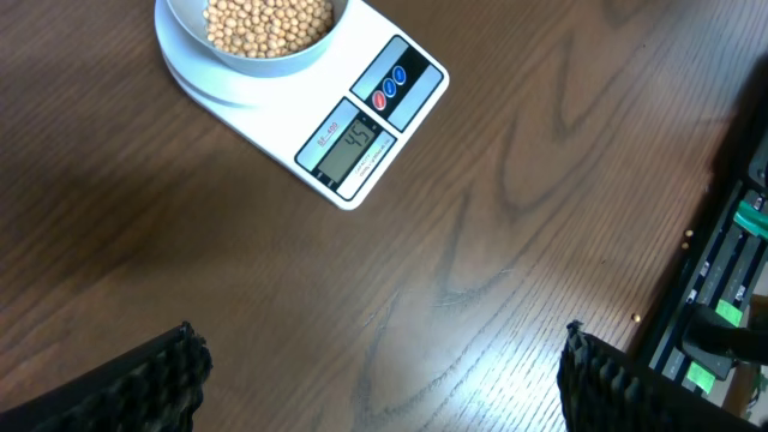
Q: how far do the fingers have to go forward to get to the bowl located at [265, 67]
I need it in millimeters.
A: Around 203 millimeters forward.
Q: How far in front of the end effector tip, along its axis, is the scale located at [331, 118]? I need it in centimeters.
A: That'd be 24.1 centimeters.
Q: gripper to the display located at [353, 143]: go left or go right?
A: Left, that's it.
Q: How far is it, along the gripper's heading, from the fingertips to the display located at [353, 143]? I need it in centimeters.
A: Still 23.5 centimeters.
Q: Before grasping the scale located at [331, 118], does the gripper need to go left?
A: yes
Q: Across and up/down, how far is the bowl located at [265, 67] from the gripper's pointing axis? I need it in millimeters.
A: Move 80 millimeters to the left and 47 millimeters up.
